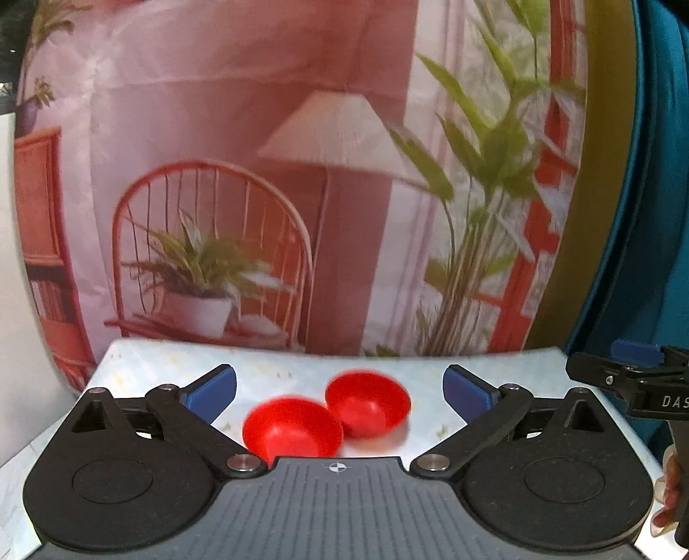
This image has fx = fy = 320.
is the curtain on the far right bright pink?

no, it's teal blue

I'd like to know which is nearer the camera: point (302,439) or the tabletop at (275,371).

Point (302,439) is the nearer one.

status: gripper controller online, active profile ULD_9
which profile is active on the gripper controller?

ULD_9

What depth would a depth sensor at the camera report for point (238,430)?

Somewhere near 38.9 cm.

Tell me how far into the scene the table at (150,362) sits, measured from the camera.

Somewhere near 47.6 cm.

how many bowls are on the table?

two

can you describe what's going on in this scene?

a black gripper is facing a pale, lightly patterned table with some red bowls on it. behind the table hangs a pinkish printed backdrop showing a chair, a lamp and plants, with a teal curtain off to the right. part of another black device and someone's fingers show at the right edge.

